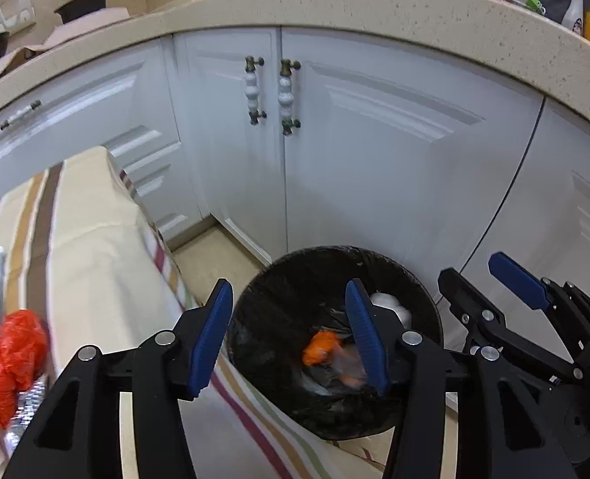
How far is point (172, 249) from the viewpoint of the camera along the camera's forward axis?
0.91m

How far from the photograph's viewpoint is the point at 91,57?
0.37 meters

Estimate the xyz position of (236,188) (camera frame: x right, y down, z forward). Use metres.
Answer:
(-0.146, -0.126, 0.670)

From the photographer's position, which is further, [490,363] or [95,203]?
[95,203]

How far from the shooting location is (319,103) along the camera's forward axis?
0.34 metres

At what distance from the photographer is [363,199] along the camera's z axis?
37.7cm

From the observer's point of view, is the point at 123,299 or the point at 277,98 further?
the point at 277,98

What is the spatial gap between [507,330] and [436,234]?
24.4cm

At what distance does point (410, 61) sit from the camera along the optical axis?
0.21 meters

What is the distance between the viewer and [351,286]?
0.12 meters

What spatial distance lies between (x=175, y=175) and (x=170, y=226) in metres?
0.19

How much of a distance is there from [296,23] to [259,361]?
0.42 metres

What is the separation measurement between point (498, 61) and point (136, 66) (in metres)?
0.69

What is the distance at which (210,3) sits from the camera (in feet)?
1.02

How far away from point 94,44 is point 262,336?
2.170ft

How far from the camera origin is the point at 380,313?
0.10 metres

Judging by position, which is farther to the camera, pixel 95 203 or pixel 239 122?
pixel 239 122

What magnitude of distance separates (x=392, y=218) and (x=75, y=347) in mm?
370

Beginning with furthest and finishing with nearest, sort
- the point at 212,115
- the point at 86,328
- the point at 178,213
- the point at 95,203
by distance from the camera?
the point at 178,213, the point at 212,115, the point at 95,203, the point at 86,328

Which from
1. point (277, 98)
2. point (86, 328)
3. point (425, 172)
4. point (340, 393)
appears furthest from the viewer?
point (277, 98)

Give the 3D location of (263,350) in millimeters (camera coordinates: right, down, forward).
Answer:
(-42, 151, 351)

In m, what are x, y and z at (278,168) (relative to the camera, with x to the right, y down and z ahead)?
(-0.031, -0.128, 0.486)

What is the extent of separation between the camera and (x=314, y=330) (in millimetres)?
425
